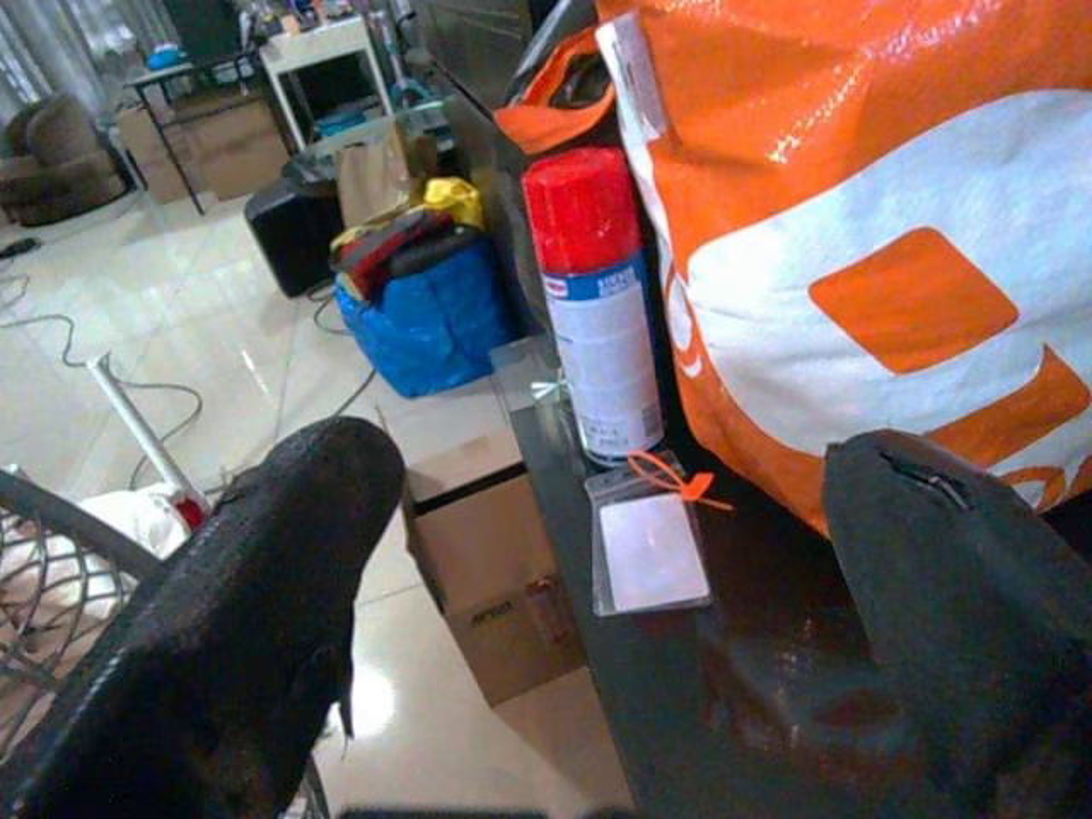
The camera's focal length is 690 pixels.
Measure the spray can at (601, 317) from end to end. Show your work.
True size ≈ 18.7 cm
Edges: (571, 150), (627, 454)
Size in the image = √((627 − 571)² + (454 − 150)²) = 309 px
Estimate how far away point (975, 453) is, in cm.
29.4
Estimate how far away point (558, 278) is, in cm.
38.1
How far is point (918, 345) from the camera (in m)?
0.269
